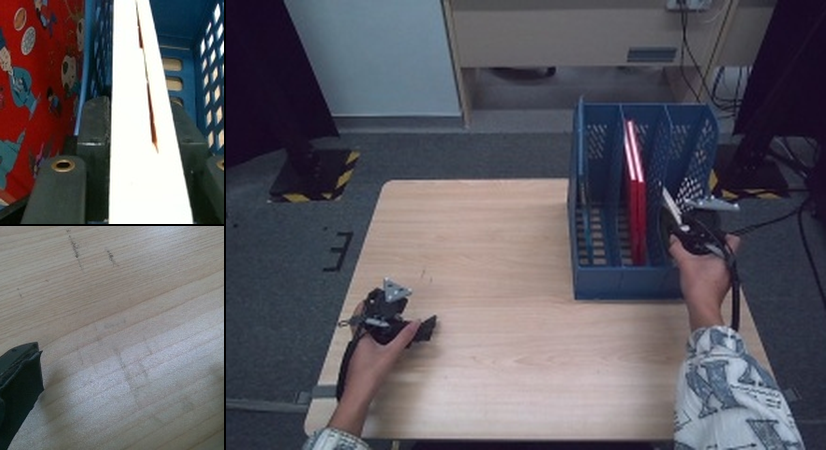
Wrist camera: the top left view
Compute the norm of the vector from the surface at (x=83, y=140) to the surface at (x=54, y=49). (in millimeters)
about 103 mm
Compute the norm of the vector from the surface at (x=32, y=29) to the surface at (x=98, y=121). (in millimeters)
about 77 mm
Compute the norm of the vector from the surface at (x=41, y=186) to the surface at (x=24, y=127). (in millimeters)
about 82 mm
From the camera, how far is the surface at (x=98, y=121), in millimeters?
about 89 mm
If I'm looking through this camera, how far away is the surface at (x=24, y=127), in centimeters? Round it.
about 14 cm
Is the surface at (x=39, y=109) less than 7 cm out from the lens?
no
